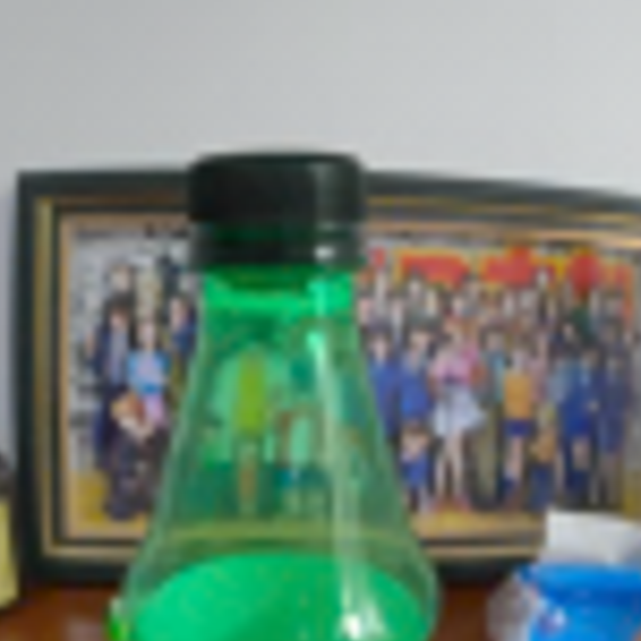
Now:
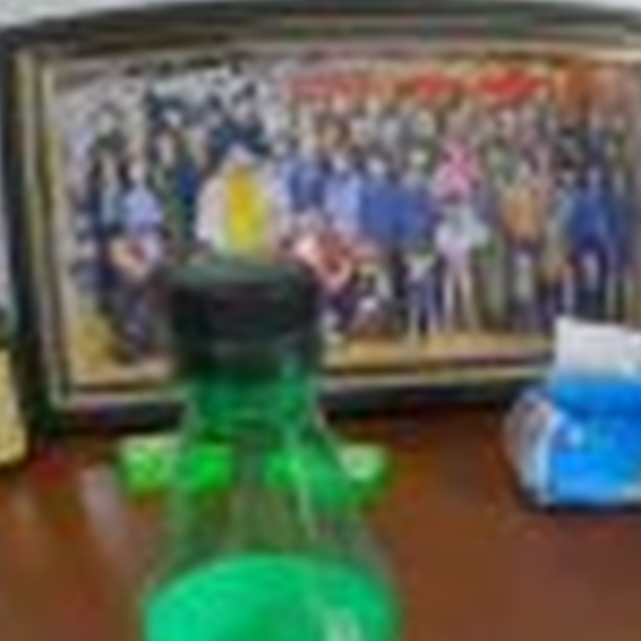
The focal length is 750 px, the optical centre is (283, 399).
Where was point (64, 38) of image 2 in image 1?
[84, 191]
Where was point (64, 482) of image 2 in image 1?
[52, 632]
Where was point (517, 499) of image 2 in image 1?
out of view
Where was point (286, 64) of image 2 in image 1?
hidden
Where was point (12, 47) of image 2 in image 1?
[33, 194]
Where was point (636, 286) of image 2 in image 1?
[623, 467]
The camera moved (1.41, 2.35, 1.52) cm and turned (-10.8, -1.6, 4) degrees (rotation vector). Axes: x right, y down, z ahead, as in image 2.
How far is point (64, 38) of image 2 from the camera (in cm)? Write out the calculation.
Match in image 1: (84, 191)
Lens distortion: too large to triangulate
Estimated depth: about 53.2 cm
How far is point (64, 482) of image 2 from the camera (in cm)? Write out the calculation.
Match in image 1: (52, 632)
Lens distortion: too large to triangulate
Estimated depth: about 56.0 cm
